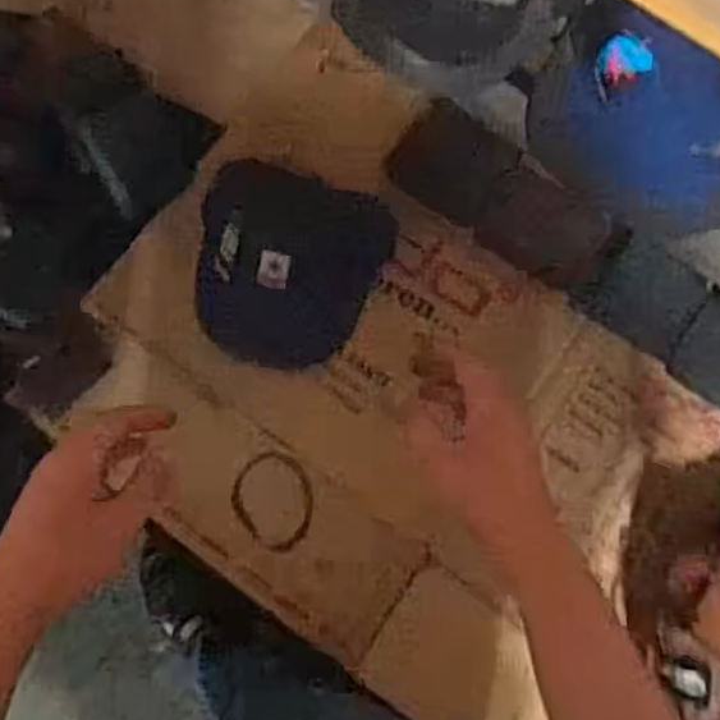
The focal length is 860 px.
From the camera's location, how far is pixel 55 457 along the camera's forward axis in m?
0.543

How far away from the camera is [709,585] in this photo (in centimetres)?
72.0

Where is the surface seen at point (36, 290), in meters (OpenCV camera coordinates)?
(-0.333, -0.072, 0.860)

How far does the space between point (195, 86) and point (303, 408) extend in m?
0.415

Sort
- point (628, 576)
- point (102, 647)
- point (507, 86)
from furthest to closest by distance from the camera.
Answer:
point (102, 647) → point (628, 576) → point (507, 86)

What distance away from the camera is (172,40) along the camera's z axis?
971 millimetres

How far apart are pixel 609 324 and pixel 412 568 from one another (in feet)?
1.059

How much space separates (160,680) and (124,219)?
803mm

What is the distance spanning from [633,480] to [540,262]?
232 mm

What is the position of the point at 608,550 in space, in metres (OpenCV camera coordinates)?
(0.229, 0.174, 0.862)

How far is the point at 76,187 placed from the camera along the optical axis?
0.865 m

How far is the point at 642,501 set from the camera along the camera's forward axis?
0.869m

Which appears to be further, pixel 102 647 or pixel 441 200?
pixel 102 647

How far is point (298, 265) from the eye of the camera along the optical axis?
0.867 meters

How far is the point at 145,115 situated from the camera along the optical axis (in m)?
0.888

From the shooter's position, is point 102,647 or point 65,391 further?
point 102,647

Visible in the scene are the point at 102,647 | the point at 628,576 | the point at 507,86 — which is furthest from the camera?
the point at 102,647

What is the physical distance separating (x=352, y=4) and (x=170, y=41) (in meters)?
0.360

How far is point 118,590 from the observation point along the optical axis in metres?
1.378

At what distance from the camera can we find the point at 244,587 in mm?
846

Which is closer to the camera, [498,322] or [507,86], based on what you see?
[507,86]

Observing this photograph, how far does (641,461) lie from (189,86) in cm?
64.5

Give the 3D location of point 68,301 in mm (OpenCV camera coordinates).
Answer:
(-303, -62, 874)
